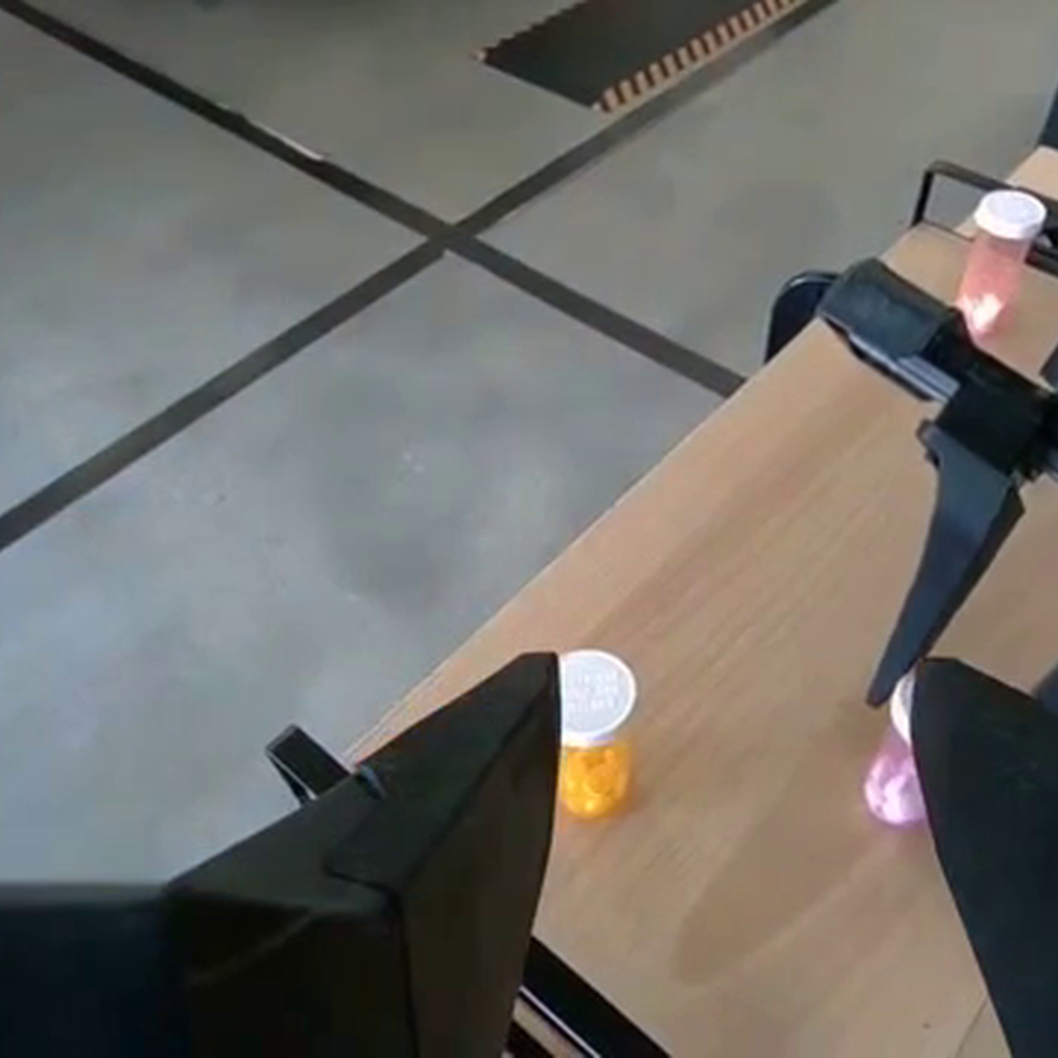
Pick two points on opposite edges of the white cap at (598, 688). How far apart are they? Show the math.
Real span ~ 2.6 cm
Edge pixels: (598, 650), (598, 745)
Apparent span = 745 - 650 = 95 px
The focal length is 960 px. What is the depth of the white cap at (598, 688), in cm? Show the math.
Distance = focal length * real span / apparent span = 960 * 2.6 / 95 = 26.3 cm
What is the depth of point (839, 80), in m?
2.639
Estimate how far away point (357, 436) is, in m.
1.750
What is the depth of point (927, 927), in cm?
27.5
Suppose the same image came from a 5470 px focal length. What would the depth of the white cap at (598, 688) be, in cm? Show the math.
Distance = focal length * real span / apparent span = 5470 * 2.6 / 95 = 149.7 cm
